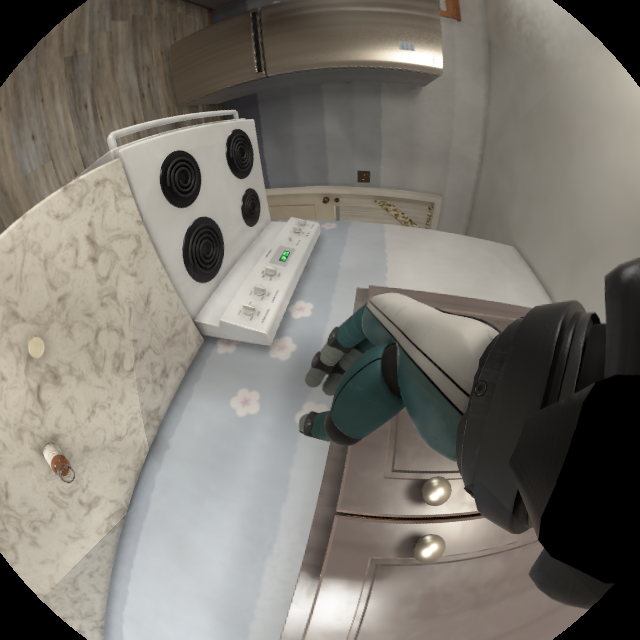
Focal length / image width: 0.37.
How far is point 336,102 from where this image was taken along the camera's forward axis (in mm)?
1388

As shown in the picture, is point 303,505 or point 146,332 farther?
point 146,332

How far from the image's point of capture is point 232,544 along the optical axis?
342 millimetres

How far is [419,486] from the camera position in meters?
0.190

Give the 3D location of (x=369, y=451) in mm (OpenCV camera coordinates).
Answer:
(53, 140, 224)

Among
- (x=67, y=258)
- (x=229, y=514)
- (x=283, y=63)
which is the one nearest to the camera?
(x=67, y=258)

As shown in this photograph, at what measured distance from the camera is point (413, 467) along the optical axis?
0.697ft

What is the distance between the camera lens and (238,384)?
648mm

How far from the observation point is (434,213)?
1932mm

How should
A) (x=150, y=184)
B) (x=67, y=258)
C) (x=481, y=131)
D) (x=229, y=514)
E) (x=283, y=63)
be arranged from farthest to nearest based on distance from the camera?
(x=481, y=131) > (x=283, y=63) > (x=150, y=184) > (x=229, y=514) > (x=67, y=258)

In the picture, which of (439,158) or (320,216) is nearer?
(439,158)

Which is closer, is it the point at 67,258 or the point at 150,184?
the point at 67,258

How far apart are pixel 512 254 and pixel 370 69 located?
142.1 cm

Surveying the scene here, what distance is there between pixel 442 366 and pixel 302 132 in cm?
230.1

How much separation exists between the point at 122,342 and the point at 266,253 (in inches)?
25.32

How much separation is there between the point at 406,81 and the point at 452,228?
4.758 feet

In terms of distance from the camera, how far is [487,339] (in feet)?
0.193

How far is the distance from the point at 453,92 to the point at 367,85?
28.09 inches

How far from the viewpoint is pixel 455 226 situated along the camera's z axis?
1.973 meters

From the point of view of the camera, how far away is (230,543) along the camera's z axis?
1.128 feet

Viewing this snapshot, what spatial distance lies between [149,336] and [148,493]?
1.446ft

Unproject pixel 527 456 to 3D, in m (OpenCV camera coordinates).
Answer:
(0.025, 0.017, 0.018)

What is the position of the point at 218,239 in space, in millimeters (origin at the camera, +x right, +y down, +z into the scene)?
(-369, -292, 779)
